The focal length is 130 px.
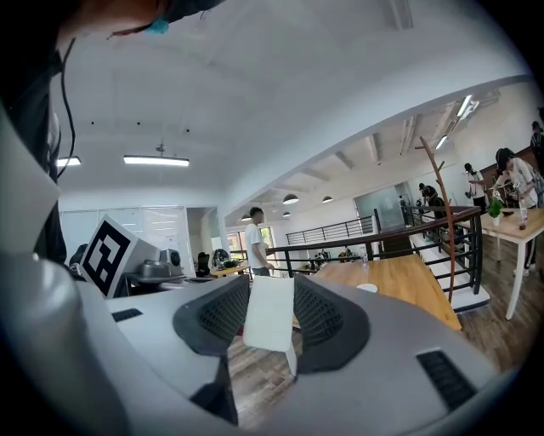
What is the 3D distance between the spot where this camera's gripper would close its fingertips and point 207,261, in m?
4.639

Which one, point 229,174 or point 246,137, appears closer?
point 246,137

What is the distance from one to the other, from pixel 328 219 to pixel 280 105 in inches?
240.29

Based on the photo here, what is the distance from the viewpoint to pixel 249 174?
267.5 centimetres

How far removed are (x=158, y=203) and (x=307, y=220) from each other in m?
7.019

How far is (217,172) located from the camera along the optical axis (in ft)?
11.951

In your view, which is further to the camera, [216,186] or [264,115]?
[216,186]

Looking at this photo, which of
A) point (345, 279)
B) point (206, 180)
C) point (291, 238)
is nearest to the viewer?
point (345, 279)

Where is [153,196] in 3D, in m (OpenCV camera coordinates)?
(-2.965, -0.461, 2.489)

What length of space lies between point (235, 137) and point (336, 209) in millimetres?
5919

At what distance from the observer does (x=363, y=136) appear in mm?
1187

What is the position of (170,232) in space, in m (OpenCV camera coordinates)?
(-2.418, 0.423, 2.543)

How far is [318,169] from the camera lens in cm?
545.8

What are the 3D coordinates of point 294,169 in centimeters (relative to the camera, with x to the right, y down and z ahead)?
(31.6, -67.1, 184.6)

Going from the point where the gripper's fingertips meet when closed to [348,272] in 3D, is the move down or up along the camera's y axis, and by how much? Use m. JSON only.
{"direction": "down", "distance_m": 0.473}

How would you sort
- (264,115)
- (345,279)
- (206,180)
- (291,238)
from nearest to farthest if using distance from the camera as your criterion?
(345,279)
(264,115)
(206,180)
(291,238)

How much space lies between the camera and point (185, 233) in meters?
2.766

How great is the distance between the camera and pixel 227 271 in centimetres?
213.5

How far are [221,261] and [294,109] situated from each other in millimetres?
3076

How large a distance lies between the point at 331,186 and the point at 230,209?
5493mm

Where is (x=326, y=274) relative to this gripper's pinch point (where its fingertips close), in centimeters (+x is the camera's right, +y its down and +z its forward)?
(52.2, 52.2, 101.7)

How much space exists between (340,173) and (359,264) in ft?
20.136

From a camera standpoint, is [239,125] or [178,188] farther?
[178,188]

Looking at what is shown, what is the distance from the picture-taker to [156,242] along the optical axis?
2296mm

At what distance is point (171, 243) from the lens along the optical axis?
8.185 ft

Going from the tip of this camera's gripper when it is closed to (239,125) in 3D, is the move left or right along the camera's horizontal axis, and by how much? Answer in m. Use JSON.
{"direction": "left", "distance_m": 0.737}

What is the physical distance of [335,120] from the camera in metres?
1.295
